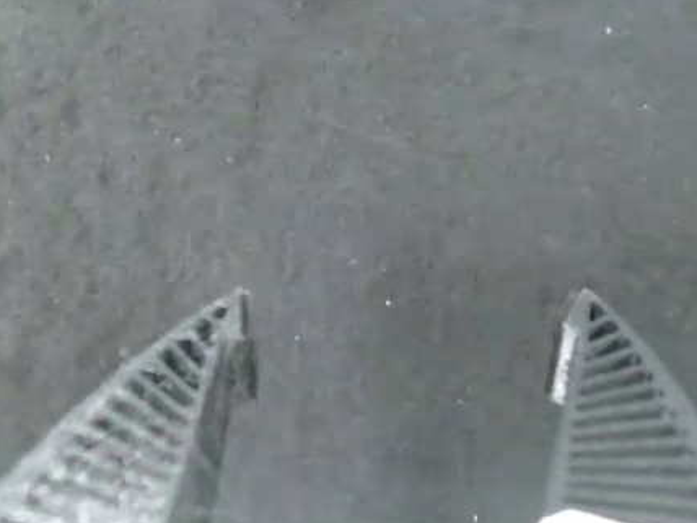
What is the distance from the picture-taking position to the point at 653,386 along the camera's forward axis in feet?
0.344

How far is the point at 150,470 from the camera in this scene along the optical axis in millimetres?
91

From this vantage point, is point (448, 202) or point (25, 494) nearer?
point (25, 494)

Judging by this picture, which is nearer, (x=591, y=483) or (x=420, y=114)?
(x=591, y=483)

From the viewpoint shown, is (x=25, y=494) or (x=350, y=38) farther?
(x=350, y=38)

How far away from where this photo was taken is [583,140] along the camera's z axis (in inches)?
6.77

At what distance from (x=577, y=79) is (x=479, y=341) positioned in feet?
0.218

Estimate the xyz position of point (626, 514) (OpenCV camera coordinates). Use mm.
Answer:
(31, 29, 87)

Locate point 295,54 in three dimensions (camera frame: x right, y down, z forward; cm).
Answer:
(-1.3, -5.1, 17.9)

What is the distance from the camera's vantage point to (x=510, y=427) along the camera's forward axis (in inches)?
6.35

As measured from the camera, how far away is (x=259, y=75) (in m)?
0.178

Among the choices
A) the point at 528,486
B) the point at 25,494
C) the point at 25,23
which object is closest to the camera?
the point at 25,494

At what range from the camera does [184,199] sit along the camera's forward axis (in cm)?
17.3

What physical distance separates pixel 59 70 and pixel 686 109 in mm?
151

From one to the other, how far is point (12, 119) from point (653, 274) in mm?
155

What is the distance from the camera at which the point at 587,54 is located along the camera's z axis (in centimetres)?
17.6

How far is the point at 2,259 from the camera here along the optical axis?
0.568 feet

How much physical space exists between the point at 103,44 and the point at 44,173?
36 mm

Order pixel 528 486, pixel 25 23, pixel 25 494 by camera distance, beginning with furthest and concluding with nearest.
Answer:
pixel 25 23 > pixel 528 486 > pixel 25 494

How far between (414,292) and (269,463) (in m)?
0.049

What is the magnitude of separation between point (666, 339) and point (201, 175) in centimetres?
11.1

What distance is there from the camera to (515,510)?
0.520 ft

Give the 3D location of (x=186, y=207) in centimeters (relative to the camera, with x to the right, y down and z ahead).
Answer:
(-3.8, -1.3, 17.3)
